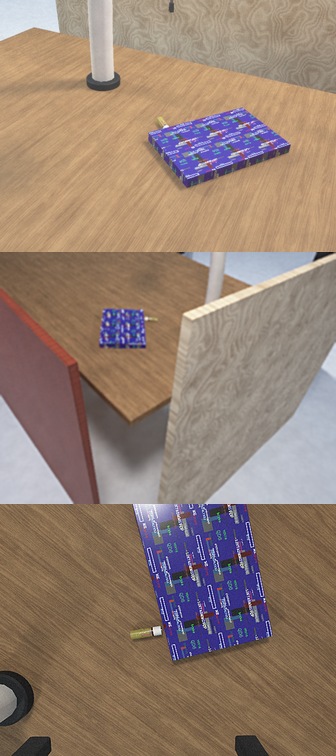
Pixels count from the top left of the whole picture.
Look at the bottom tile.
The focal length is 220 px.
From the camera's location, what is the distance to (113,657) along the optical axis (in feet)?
1.232

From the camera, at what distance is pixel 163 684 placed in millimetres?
381

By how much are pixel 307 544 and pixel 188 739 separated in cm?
37.9

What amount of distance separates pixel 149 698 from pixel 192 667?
91 millimetres

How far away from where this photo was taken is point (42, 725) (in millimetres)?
389

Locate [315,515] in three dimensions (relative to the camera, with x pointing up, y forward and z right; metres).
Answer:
(0.179, 0.350, 0.230)

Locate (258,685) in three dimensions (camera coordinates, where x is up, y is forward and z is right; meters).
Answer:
(-0.095, 0.381, 0.153)

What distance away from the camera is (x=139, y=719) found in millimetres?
388

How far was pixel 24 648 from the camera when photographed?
37.3 cm

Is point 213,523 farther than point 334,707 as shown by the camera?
No

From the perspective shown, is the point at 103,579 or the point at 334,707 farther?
the point at 334,707

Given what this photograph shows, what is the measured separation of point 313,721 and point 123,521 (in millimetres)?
462

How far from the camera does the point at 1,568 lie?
359 millimetres

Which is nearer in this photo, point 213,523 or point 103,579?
point 213,523

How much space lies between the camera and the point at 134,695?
1.256ft

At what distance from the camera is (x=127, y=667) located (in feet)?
1.238
